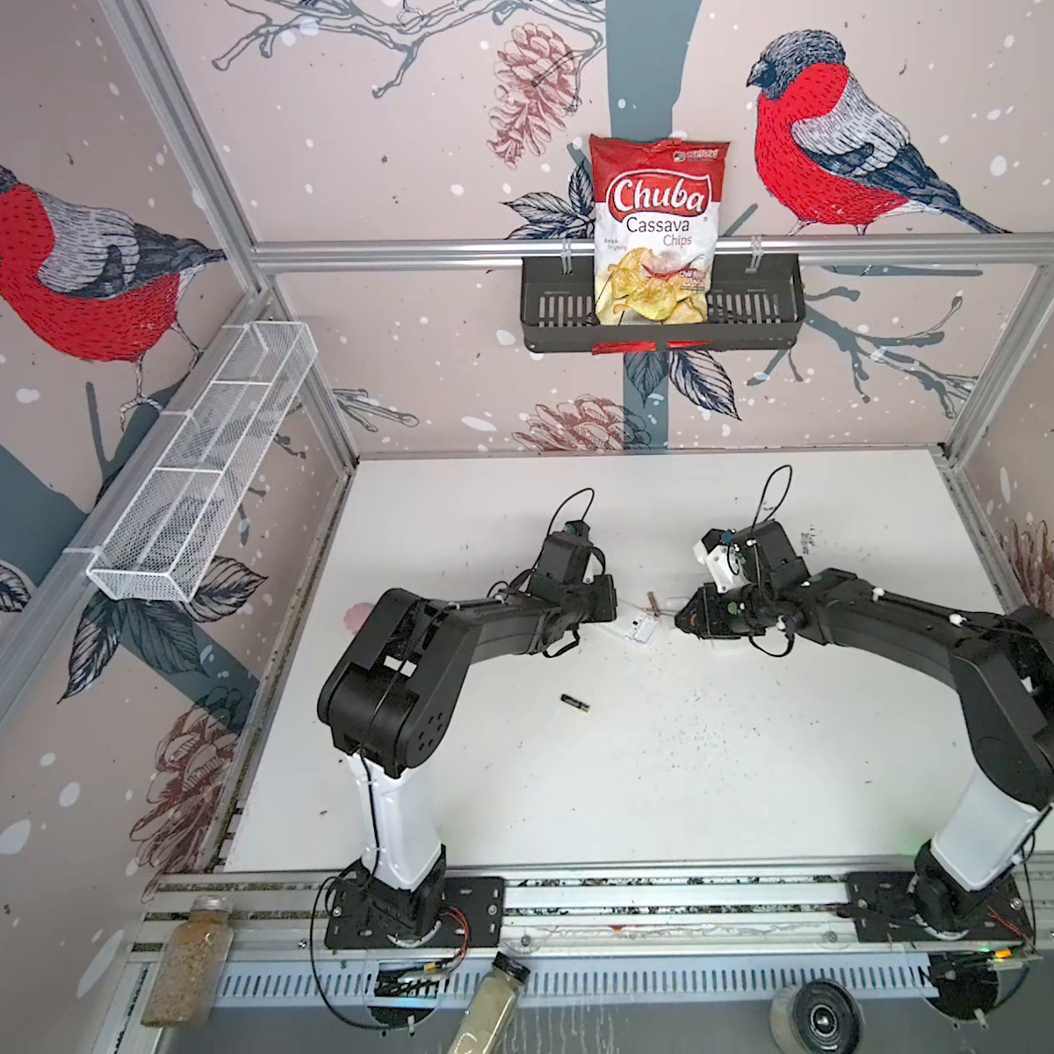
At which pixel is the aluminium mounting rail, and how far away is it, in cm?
(687, 911), 75.6 cm
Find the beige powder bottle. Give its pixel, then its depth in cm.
(487, 1021), 65.0 cm
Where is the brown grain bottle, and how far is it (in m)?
(182, 992), 0.665 m
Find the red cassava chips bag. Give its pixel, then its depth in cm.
(657, 201), 84.2 cm
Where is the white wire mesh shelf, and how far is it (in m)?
(195, 470), 0.785 m
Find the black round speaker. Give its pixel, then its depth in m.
(811, 1016), 0.595 m
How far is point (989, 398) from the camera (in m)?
1.161
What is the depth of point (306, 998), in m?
0.703
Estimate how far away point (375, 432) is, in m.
1.241
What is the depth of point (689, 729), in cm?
89.4
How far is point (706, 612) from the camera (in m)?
0.817
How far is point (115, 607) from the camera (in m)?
0.724
